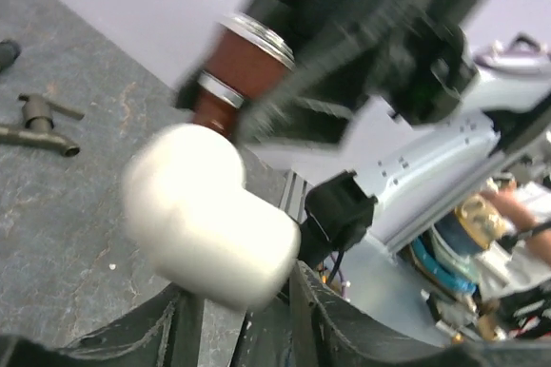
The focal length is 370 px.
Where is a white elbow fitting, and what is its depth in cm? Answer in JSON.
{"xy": [209, 236], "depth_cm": 10.5}
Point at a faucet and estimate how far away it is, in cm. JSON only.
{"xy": [38, 134], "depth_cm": 39.4}
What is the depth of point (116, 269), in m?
0.362
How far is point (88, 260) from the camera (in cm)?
34.9
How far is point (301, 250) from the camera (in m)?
0.529
